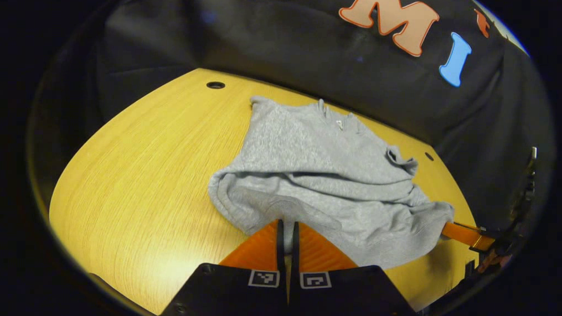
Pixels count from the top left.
What's the range from the camera to the spot at 160,91? Tell me briefly.
I'd estimate 0.348 m.
Find the depth of the spot at 416,117. Tell me briefly.
Close to 0.539 m.
is the grey sweatshirt located at 319,170 closer than 0.11 m to the camera
No.
Depth estimate for the spot at 267,30, please. Tell me briefly.
The spot at 267,30 sits about 0.383 m away.
Tell me how far it is between the spot at 184,40 and the grey sweatshirt located at 319,170. Tell me briefly.
0.602 m or so.
Depth comparison between the spot at 301,134 and the spot at 266,237: which is farther? Tell me briefly.
Farther: the spot at 301,134
I'm trying to tell which is farther from the camera, the spot at 217,136 or the spot at 184,40. Tell me briefly.
The spot at 184,40, by depth.
